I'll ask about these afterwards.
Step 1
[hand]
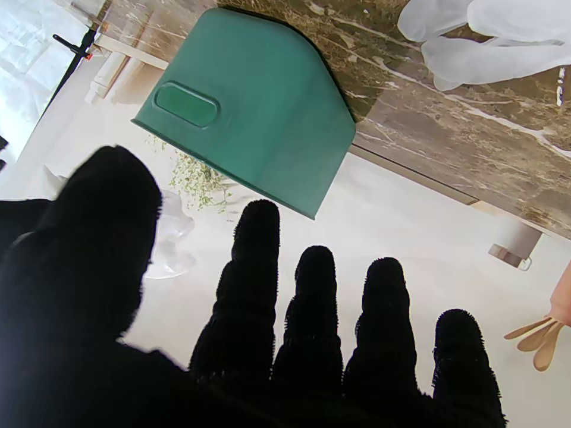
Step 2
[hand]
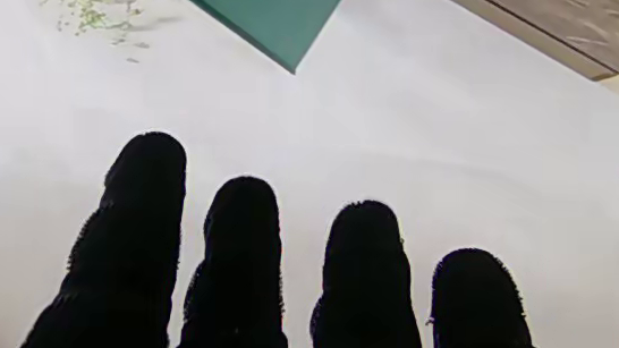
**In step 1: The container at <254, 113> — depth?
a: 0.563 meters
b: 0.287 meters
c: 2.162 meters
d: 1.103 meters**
b

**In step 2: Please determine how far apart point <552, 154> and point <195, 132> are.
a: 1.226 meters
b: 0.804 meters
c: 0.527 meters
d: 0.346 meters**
d

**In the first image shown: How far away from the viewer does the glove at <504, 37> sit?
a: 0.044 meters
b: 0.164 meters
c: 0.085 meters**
b

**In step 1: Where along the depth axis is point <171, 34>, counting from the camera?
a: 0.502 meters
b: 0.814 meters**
a

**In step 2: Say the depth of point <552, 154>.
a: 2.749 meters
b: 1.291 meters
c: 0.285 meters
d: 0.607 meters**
d

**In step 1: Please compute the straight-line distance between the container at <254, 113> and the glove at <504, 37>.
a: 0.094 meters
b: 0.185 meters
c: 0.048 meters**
b

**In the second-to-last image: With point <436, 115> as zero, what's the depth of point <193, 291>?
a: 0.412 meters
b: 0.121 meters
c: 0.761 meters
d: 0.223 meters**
a

